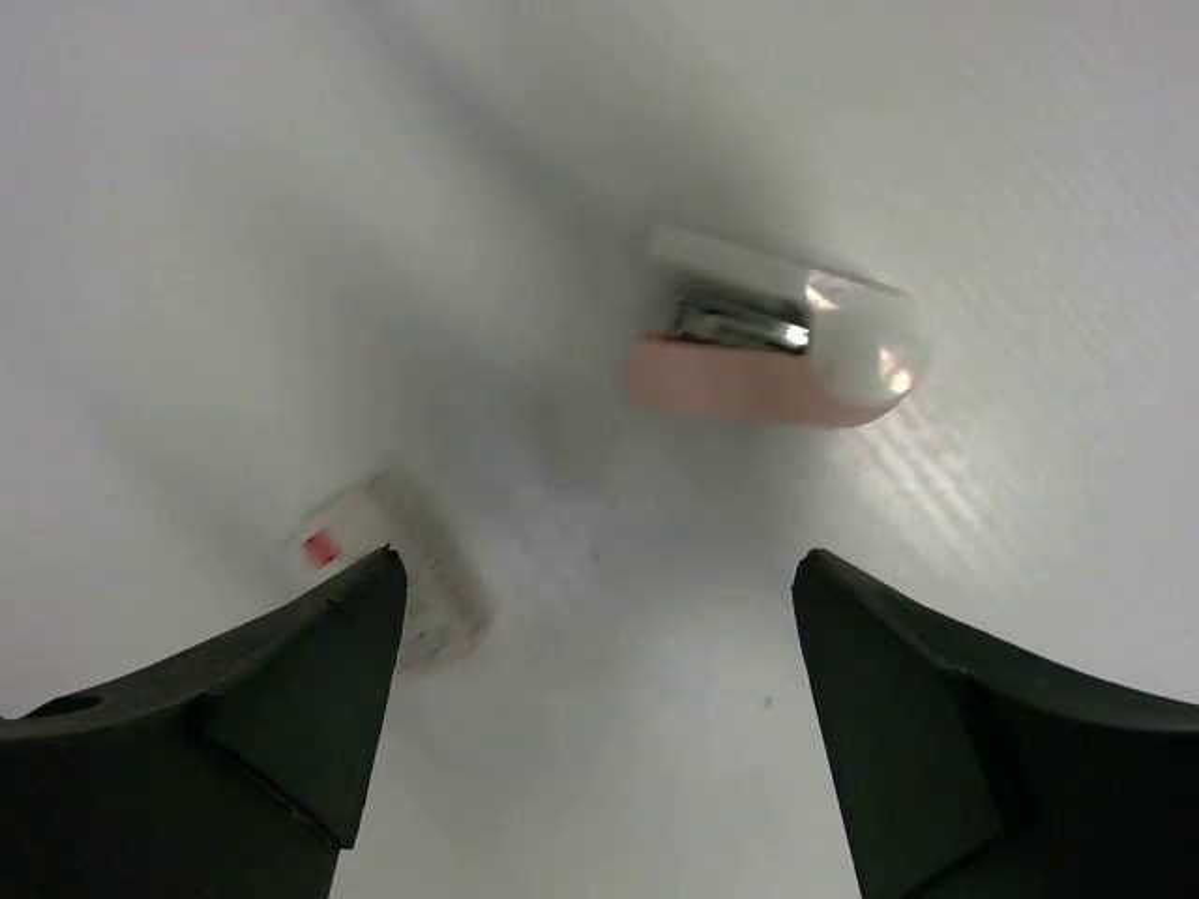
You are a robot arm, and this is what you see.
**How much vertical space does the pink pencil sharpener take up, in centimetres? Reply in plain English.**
I'd say 2.5 centimetres.

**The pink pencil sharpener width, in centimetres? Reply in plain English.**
Approximately 3.6 centimetres.

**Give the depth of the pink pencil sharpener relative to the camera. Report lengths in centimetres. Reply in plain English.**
Close to 16.5 centimetres.

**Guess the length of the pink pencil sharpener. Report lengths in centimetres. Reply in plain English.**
Looks like 5.6 centimetres.

